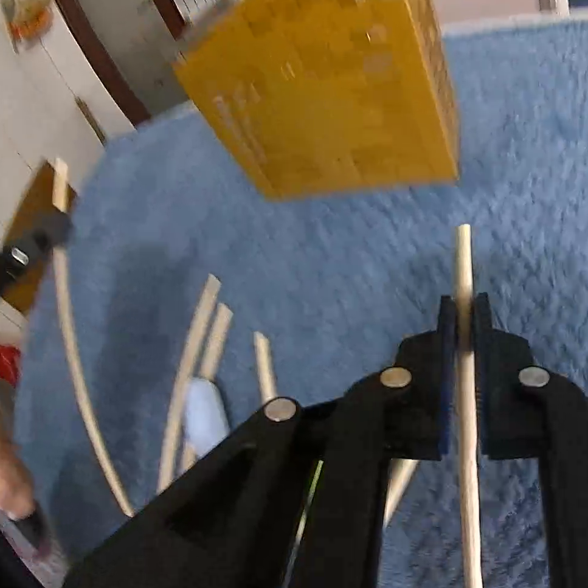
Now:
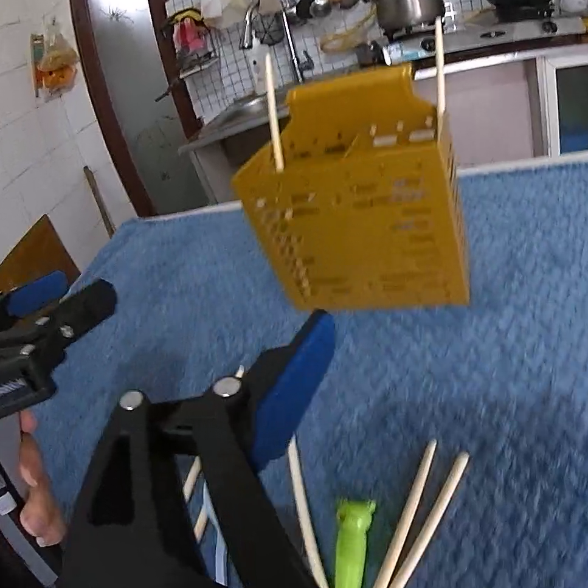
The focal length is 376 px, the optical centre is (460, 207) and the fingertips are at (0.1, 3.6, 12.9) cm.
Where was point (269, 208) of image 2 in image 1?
[222, 92]
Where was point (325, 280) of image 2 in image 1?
[291, 163]
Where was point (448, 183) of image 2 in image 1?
[419, 41]
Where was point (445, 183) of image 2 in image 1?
[414, 42]
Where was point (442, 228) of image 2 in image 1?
[418, 93]
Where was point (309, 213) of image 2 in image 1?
[266, 91]
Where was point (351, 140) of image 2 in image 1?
[312, 5]
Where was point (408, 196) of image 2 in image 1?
[375, 60]
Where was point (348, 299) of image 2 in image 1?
[319, 181]
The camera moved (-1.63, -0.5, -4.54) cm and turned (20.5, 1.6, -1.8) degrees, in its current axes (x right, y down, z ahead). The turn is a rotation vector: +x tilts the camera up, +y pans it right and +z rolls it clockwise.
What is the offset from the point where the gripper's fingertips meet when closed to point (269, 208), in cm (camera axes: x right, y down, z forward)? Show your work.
In image 1: (222, 92)
Lens distortion: too large to triangulate
Depth by eye ≈ 23.9 cm
Right of the camera ≈ -13.4 cm
Down from the camera ≈ 0.1 cm
Offset = (right, down, depth) - fingertips = (-13.4, 0.1, 23.9) - (0.1, 3.6, 12.9) = (-13.5, -3.5, 11.0) cm
Between the fingers? no
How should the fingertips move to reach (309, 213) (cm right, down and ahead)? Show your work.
In image 1: (266, 91)
Lens distortion: too large to triangulate
Depth by eye ≈ 24.1 cm
Right of the camera ≈ -10.3 cm
Down from the camera ≈ 0.4 cm
Offset = (right, down, depth) - fingertips = (-10.3, 0.4, 24.1) - (0.1, 3.6, 12.9) = (-10.4, -3.2, 11.2) cm
Between the fingers? no
